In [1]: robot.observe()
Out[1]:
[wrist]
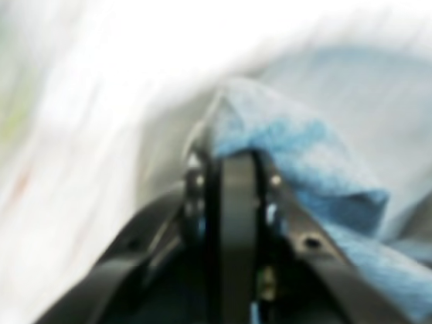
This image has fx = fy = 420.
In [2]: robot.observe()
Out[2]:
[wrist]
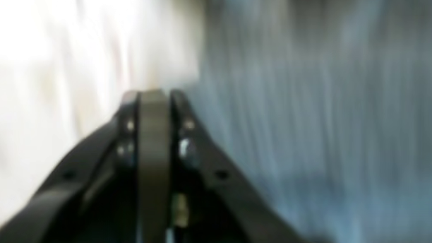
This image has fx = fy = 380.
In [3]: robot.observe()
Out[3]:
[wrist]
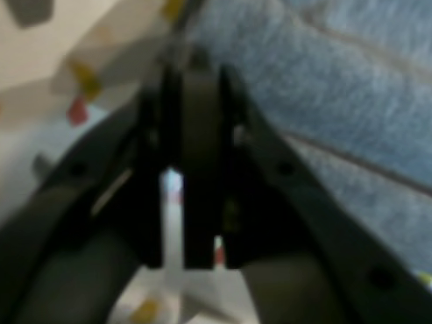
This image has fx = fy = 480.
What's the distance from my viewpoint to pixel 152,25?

13.3 cm

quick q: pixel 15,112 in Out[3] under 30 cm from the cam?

yes

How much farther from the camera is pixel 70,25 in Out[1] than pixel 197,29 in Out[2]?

17.2 cm

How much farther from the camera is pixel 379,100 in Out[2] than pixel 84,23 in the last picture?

2.8 cm

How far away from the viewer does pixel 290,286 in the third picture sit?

8.1 cm

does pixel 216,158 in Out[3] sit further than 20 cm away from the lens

no

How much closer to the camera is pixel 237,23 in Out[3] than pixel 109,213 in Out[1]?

12.9 cm

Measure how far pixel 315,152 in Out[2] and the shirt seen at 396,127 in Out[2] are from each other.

3.3 cm

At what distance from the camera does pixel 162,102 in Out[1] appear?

29.6 cm

